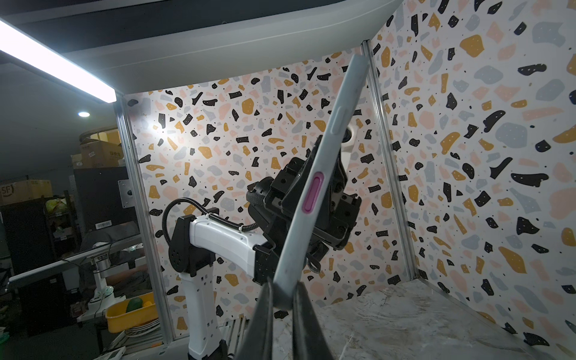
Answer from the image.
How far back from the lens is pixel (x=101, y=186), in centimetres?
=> 80.7 cm
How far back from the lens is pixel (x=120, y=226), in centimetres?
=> 84.7 cm
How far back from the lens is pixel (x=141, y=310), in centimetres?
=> 84.6 cm
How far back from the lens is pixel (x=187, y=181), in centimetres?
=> 82.8 cm
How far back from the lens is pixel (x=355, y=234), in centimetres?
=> 87.0 cm
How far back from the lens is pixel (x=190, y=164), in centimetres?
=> 83.4 cm
